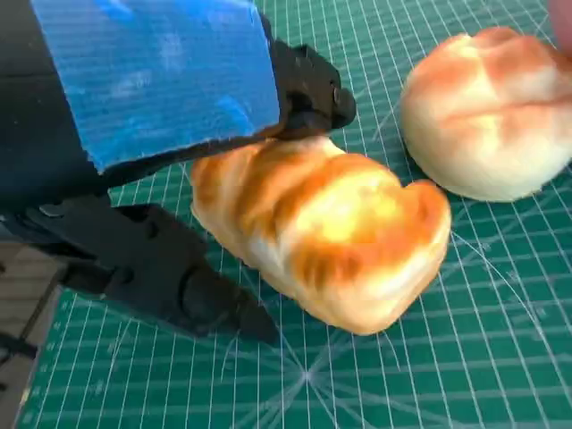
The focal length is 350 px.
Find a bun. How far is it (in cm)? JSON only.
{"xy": [488, 112], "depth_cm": 13.4}
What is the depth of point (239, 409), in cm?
13.2
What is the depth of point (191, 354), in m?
0.15
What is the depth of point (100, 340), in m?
0.16
